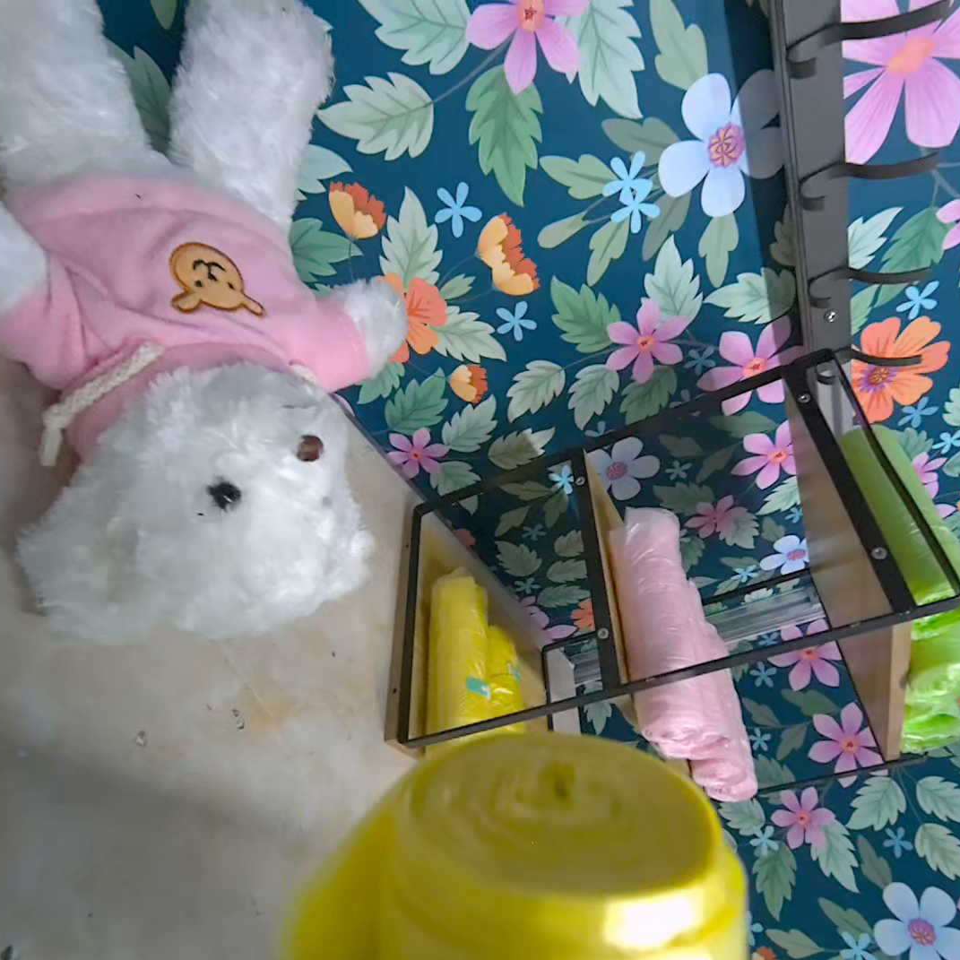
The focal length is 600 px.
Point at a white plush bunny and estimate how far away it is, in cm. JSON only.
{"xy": [124, 278], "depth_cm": 25.2}
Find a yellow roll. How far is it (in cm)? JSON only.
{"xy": [434, 950], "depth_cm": 6.2}
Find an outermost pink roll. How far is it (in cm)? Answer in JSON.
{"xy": [691, 714], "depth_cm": 37.9}
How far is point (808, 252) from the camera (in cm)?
43.9
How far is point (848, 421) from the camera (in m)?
0.444
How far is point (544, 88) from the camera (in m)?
0.389
